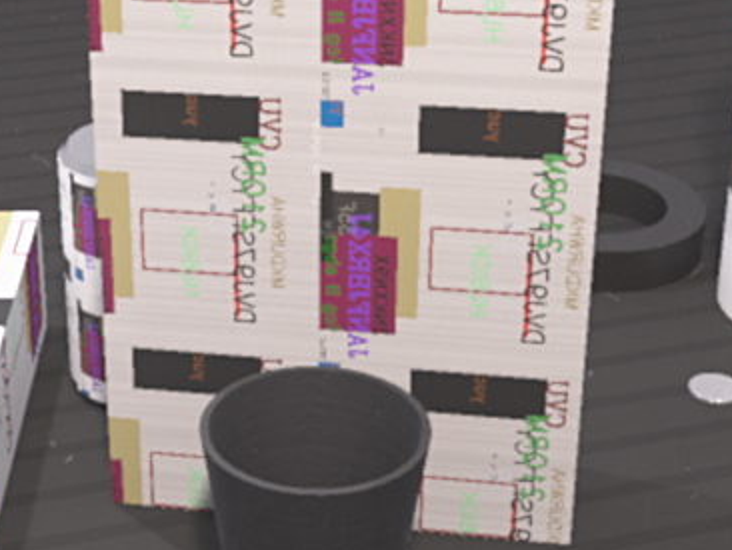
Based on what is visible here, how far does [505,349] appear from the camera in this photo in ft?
2.207

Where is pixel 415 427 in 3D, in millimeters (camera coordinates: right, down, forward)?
(18, 55, 637)

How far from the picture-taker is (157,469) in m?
0.716

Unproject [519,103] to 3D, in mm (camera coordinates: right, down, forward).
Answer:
(55, -62, 625)

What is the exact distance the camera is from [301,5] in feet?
2.017

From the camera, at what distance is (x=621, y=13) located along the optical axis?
1.280 m

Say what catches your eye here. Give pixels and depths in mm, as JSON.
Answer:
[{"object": "coin", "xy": [715, 389], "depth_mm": 817}, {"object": "cup", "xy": [315, 543], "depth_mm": 601}]

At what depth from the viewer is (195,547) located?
703 mm

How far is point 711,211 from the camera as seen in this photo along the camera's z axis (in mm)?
988

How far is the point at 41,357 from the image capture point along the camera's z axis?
0.830m

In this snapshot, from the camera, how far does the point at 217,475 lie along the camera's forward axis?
23.89 inches
